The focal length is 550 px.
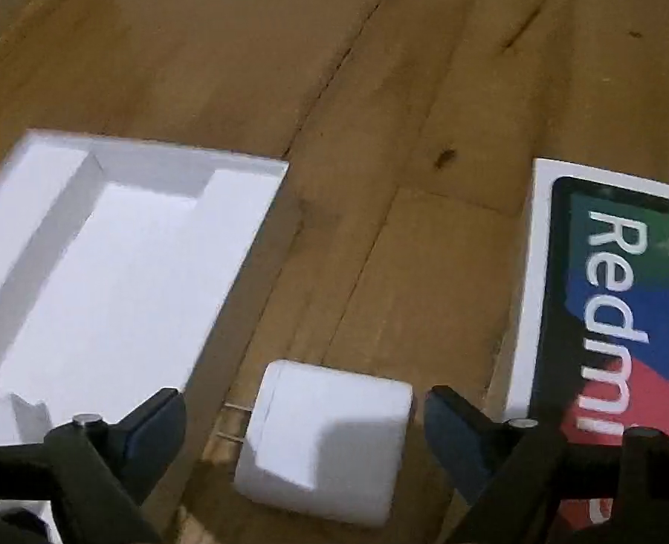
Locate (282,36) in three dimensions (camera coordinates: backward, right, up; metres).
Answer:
(-0.314, -0.030, 0.143)

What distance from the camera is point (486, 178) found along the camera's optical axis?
9.53 inches

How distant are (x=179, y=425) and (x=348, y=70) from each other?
0.753 feet

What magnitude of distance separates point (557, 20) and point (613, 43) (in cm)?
3.9

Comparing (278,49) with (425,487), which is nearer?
(425,487)

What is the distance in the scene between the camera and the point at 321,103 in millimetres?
276

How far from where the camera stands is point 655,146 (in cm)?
24.3

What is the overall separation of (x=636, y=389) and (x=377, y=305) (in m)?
0.104

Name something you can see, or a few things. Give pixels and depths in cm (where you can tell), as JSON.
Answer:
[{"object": "white open tray", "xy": [73, 277]}, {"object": "white charger", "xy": [327, 448]}, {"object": "wooden floor", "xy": [386, 17], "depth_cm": 31.6}]

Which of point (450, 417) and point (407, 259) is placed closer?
point (450, 417)

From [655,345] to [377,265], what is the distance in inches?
4.48

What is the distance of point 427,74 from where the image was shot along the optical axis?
283 millimetres

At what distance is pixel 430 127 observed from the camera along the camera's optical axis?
10.28 inches

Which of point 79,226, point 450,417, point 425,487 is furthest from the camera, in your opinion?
point 79,226

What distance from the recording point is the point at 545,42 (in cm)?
29.5

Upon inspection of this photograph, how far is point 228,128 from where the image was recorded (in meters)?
0.275

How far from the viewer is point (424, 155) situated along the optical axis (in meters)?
0.252

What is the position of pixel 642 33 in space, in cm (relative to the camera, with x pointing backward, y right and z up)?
(-30.2, 20.8, 15.8)
